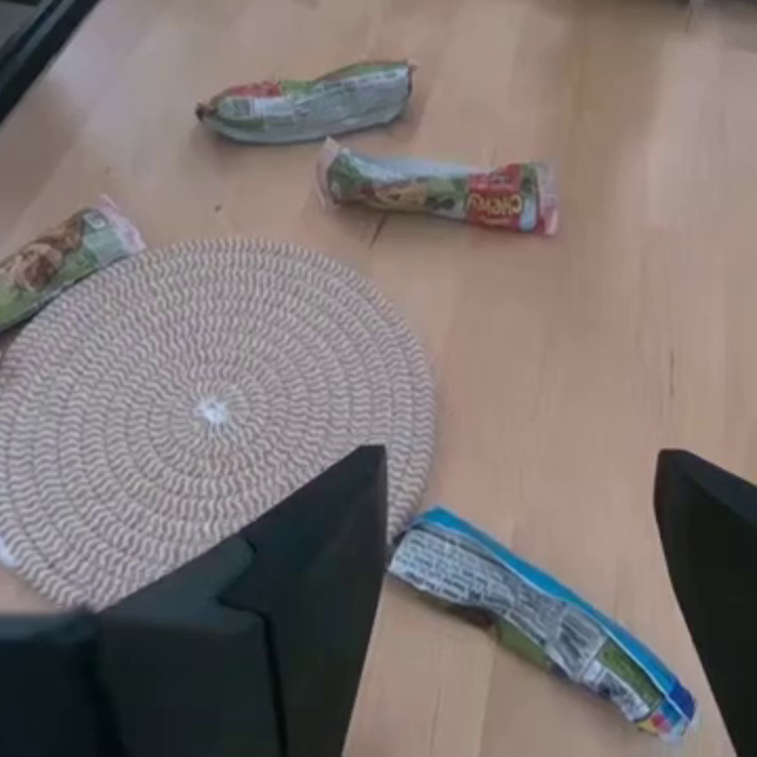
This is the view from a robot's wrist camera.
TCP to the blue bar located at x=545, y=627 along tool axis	4.4 inches
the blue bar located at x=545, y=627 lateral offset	0.9 inches right
